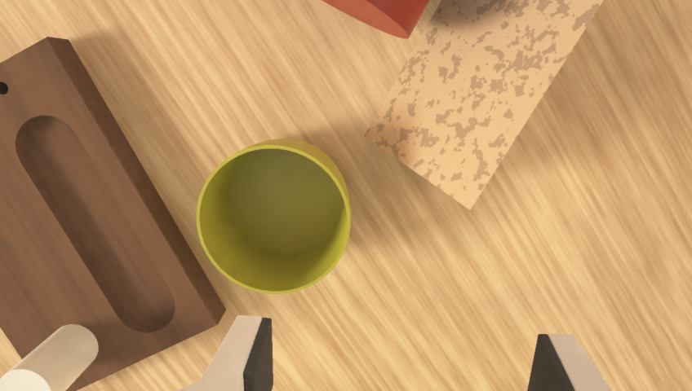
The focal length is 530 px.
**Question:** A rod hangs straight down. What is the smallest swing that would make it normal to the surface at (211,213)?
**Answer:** 88°

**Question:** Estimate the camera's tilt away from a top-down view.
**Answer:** 12°

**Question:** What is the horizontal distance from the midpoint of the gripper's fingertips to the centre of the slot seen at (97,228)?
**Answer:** 11.5 centimeters

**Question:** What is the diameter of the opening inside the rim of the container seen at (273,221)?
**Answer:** 5.1 centimeters

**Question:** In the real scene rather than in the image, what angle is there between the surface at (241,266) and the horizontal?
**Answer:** 89°

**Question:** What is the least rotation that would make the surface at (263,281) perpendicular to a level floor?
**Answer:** 1°

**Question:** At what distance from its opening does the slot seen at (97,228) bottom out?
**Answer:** 0.7 centimeters

